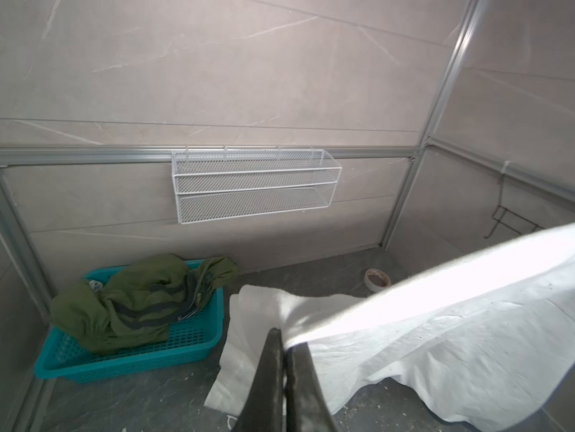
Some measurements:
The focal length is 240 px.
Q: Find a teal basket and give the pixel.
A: (128, 363)
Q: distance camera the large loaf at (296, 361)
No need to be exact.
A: No large loaf in this image
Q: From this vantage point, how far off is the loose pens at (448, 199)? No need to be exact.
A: No loose pens visible
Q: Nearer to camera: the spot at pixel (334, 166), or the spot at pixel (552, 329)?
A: The spot at pixel (552, 329)
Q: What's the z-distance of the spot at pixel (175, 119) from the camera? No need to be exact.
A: Approximately 560 millimetres
